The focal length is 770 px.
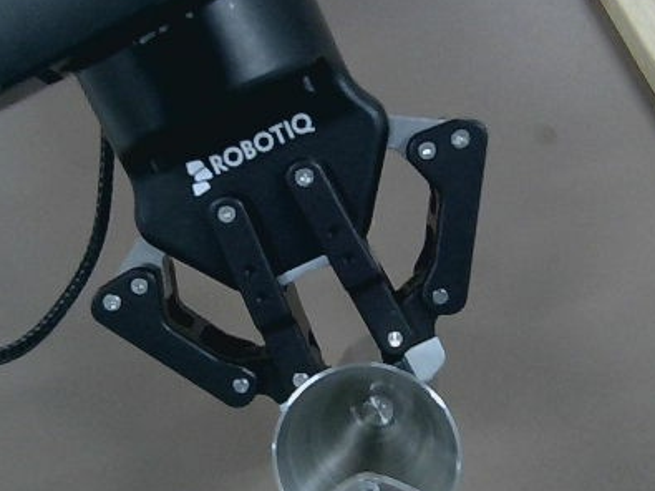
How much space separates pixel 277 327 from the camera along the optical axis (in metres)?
0.23

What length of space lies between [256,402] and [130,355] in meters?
0.08

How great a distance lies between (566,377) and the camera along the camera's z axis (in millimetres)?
379

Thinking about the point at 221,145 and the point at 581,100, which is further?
the point at 581,100

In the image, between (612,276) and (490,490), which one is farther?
(612,276)

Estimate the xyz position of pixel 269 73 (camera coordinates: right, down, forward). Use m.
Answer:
(-0.016, -0.047, 0.212)

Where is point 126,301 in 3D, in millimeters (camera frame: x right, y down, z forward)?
(-63, 18, 239)

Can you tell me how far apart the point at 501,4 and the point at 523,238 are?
0.578 feet

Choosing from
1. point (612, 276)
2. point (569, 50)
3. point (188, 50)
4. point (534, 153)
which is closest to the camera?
point (188, 50)

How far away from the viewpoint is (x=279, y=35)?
212 millimetres

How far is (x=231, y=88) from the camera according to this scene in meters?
0.21

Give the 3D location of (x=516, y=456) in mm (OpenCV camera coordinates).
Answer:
(89, 100, 363)

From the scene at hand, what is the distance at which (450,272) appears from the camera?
0.24 meters

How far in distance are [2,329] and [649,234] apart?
14.22 inches

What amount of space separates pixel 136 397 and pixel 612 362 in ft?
0.80

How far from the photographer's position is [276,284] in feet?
0.75

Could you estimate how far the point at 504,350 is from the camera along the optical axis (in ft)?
1.28

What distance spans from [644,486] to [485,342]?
0.321 ft

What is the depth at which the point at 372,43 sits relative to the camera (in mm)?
505

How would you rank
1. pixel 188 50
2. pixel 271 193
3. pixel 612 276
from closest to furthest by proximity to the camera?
pixel 188 50 < pixel 271 193 < pixel 612 276

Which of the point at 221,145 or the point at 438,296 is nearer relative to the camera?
the point at 221,145

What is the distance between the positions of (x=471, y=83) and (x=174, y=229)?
29.8cm

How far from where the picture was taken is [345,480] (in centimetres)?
22.5
